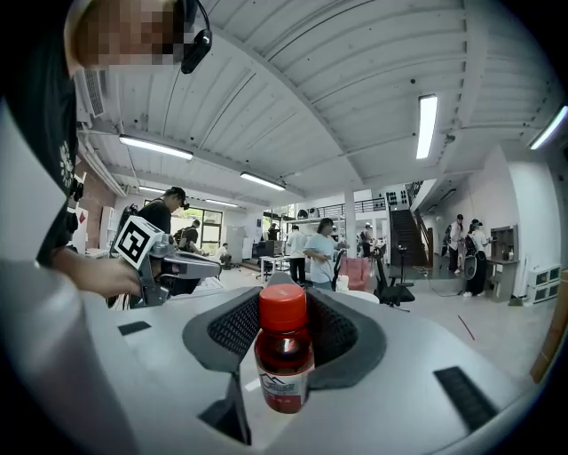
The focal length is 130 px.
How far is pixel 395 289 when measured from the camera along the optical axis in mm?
1507

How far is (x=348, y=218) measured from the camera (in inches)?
137.79

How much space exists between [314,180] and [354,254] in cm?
230.7

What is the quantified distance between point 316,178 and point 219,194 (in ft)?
10.794

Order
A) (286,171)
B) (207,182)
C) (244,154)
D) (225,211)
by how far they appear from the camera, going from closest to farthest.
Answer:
(244,154)
(286,171)
(207,182)
(225,211)

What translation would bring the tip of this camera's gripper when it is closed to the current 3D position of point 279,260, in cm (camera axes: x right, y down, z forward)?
(-13.6, 92.7, 338.3)

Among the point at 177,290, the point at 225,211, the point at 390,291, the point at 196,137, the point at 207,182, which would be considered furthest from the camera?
the point at 225,211

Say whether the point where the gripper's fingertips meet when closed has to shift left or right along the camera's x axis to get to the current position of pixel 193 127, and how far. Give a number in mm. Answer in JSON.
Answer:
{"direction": "left", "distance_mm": 1451}

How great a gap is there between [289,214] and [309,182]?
6.941 ft

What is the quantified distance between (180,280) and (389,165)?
3.706 meters

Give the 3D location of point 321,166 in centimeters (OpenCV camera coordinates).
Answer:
(85.1, -130.9, 289.3)

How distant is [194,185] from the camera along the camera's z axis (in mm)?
3817

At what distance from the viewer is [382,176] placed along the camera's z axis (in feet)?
9.516

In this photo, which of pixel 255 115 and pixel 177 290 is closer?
pixel 177 290

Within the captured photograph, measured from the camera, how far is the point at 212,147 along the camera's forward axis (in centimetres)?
219.6

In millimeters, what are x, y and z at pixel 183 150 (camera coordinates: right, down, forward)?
(-1594, -1152, 1675)

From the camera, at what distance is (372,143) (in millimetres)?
1917

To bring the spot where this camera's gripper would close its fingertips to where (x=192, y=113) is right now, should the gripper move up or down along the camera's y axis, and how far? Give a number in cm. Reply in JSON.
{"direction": "up", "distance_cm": 162.0}

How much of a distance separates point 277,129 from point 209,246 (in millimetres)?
5326

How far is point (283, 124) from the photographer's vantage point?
1.745m

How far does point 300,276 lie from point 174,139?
4.029m

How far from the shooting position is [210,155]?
92.47 inches

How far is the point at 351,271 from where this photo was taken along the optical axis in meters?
2.748

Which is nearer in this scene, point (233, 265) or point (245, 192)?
point (245, 192)

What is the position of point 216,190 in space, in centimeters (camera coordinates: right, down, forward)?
(-235.1, -115.6, 434.1)

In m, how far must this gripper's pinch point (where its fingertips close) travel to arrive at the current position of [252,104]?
2.068

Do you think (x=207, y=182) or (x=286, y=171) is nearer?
(x=286, y=171)
